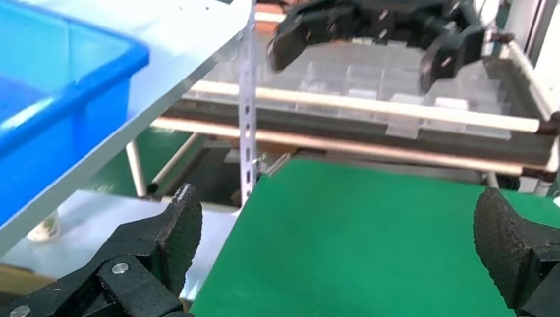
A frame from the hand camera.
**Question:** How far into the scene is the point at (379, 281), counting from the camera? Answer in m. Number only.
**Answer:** 0.575

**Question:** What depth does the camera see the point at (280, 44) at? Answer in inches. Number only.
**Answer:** 13.1

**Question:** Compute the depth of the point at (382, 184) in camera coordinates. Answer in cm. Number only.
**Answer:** 76.4

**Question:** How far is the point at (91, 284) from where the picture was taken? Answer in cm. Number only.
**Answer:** 11.1

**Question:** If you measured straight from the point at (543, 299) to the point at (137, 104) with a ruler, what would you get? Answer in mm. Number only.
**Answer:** 397

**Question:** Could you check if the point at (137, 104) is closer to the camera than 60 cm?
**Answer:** yes

